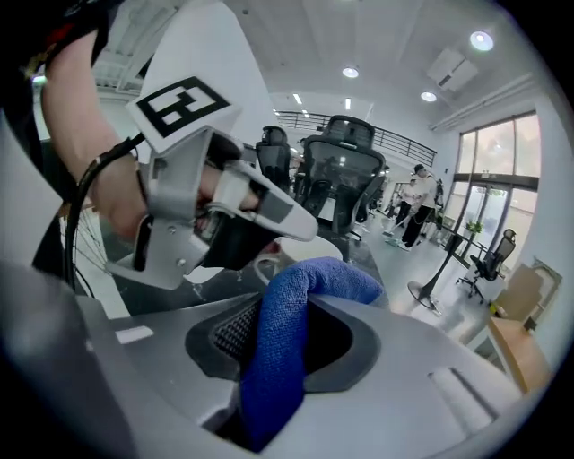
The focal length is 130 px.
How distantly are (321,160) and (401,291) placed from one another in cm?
144.7

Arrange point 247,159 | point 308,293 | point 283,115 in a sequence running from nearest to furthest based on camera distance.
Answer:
point 308,293
point 247,159
point 283,115

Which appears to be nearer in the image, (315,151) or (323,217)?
(315,151)

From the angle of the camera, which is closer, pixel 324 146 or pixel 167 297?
pixel 167 297

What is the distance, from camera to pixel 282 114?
4.83 metres

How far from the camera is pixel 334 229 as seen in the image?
0.94m

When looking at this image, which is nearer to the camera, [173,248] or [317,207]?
[173,248]

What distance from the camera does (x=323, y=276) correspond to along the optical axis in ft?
0.33

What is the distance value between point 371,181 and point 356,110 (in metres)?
5.57

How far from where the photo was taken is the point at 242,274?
19.5cm

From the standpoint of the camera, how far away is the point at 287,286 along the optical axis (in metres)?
0.09

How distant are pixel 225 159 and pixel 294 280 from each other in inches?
3.80

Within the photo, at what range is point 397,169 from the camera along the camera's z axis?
408.3 cm

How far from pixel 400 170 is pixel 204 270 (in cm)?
633.3

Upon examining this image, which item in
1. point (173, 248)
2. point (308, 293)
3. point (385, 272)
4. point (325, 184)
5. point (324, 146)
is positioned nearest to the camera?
point (173, 248)

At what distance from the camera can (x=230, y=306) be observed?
7.6 centimetres

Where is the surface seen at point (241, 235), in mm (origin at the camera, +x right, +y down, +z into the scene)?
(-39, 7, 115)

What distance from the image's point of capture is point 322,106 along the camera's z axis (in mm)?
4196

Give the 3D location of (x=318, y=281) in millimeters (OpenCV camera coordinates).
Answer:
(25, 42, 99)

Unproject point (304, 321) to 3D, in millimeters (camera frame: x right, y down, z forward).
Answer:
(12, 65, 82)

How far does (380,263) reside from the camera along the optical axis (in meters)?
1.50

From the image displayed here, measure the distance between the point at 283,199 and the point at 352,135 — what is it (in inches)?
31.51

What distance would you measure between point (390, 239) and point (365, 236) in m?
0.63
